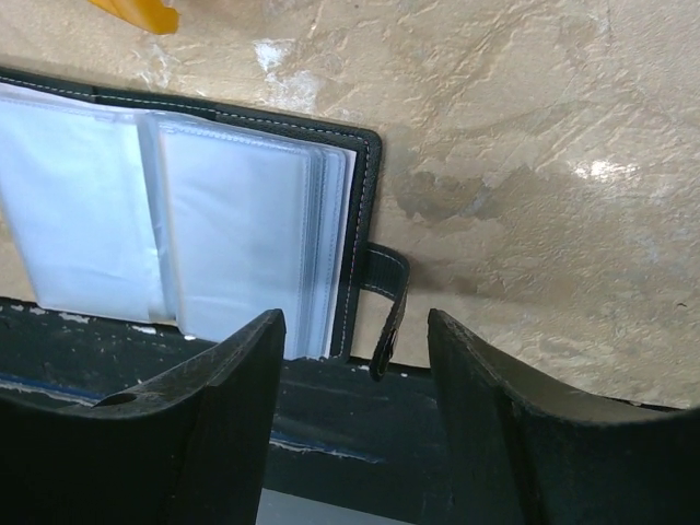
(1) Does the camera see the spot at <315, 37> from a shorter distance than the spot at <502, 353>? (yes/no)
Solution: No
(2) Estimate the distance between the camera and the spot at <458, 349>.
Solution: About 10.5 centimeters
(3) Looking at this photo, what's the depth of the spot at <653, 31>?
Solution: About 10.9 centimeters
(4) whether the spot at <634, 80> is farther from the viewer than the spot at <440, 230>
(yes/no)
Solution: No
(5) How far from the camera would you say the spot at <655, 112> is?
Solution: About 11.9 centimeters
